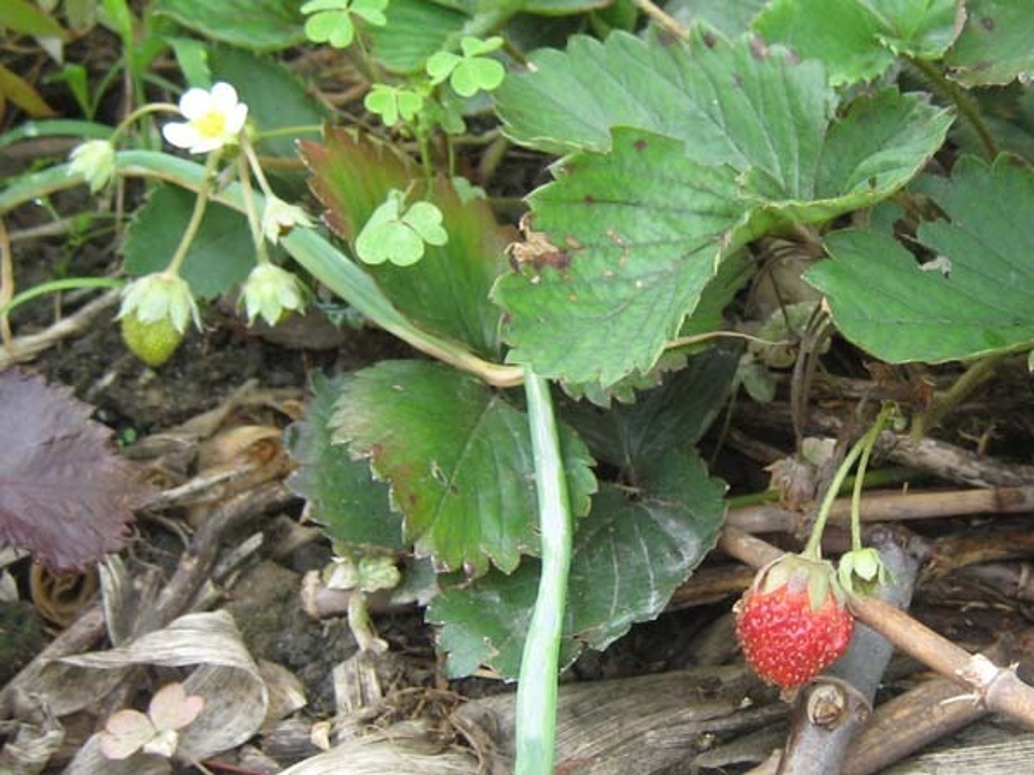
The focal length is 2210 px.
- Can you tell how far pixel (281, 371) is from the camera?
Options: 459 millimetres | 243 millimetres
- 459 millimetres
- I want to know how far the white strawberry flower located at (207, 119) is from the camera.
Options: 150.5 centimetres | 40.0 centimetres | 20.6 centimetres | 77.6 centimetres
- 40.0 centimetres
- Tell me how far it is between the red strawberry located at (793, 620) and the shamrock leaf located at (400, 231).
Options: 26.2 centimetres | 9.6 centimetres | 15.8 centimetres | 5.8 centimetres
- 9.6 centimetres
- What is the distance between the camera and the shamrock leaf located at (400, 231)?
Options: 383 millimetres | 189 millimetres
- 383 millimetres
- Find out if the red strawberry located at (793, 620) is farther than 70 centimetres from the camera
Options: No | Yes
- No
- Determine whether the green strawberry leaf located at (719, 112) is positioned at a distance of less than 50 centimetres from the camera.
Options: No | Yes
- Yes
